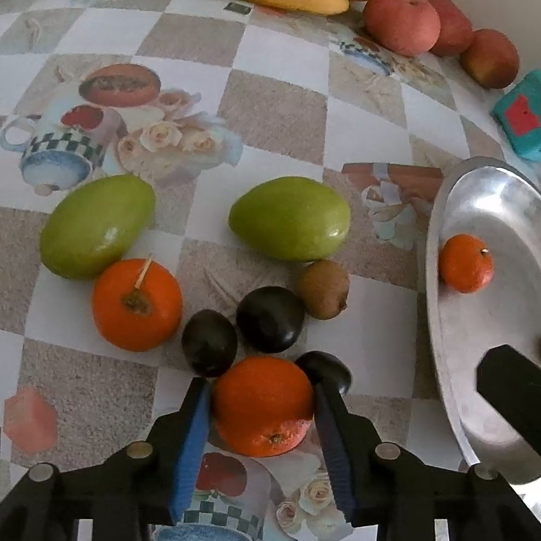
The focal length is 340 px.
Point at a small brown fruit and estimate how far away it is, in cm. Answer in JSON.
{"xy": [325, 284], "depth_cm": 14.0}
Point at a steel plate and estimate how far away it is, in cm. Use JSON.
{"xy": [535, 294], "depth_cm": 21.1}
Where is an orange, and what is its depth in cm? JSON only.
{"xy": [264, 398], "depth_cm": 10.8}
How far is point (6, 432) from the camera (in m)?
0.11
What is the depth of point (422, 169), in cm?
20.0
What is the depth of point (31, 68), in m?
0.15
